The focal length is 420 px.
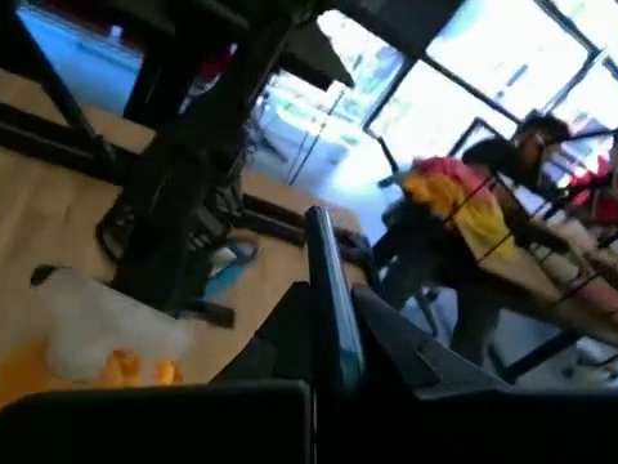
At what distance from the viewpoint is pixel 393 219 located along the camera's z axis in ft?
5.189

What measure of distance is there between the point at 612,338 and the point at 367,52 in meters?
2.880

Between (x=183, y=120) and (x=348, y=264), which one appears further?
(x=348, y=264)

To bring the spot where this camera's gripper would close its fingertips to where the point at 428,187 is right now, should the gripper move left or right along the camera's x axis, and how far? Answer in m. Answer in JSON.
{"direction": "right", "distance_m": 0.376}

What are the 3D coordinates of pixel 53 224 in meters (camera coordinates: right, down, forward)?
(-0.331, -0.009, 0.529)

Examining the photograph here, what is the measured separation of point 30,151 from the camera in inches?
23.31

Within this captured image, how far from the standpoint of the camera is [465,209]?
134.7 centimetres

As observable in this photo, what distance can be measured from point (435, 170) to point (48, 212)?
1.145m

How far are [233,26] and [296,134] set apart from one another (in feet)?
8.025

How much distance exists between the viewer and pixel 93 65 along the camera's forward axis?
237.9cm

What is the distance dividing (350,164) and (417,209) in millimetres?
2151

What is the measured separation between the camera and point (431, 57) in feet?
11.780

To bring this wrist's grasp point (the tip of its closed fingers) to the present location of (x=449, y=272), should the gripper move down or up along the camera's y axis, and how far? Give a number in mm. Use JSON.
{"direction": "down", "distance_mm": 96}

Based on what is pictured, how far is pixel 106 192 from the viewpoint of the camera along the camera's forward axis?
0.619 meters

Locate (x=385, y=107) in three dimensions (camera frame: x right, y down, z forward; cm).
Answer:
(70.4, -114.5, 384.9)

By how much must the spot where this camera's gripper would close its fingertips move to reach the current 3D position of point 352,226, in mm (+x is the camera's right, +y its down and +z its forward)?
(89, -32, 834)

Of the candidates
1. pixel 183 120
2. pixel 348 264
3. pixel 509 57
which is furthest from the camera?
pixel 509 57

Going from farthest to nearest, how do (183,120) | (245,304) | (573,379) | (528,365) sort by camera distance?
(573,379), (528,365), (245,304), (183,120)

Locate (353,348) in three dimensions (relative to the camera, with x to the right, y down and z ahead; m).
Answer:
(0.008, 0.021, 0.075)

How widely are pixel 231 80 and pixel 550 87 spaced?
417.5cm

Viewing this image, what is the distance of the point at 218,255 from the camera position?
0.574 meters

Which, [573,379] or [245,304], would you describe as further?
[573,379]

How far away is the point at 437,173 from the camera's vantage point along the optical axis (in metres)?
1.357

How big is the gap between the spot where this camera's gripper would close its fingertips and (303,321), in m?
0.030

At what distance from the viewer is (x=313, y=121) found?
3607 millimetres

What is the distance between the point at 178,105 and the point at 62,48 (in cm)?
191.0

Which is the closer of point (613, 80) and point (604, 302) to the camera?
point (604, 302)
